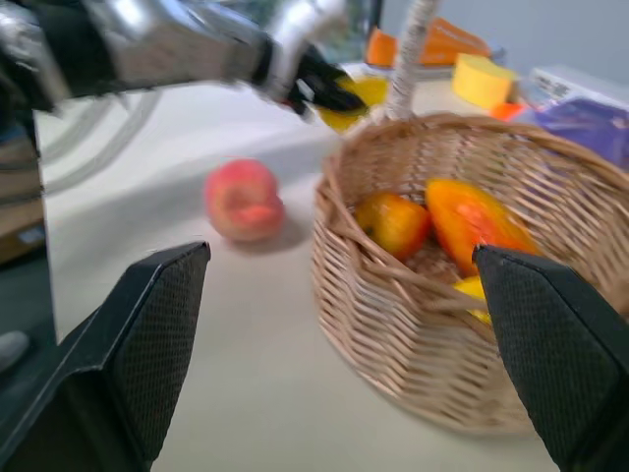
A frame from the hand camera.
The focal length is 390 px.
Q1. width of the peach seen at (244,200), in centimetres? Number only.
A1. 5.8

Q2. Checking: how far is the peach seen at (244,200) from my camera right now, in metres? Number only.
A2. 0.295

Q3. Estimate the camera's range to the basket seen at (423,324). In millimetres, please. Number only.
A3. 173

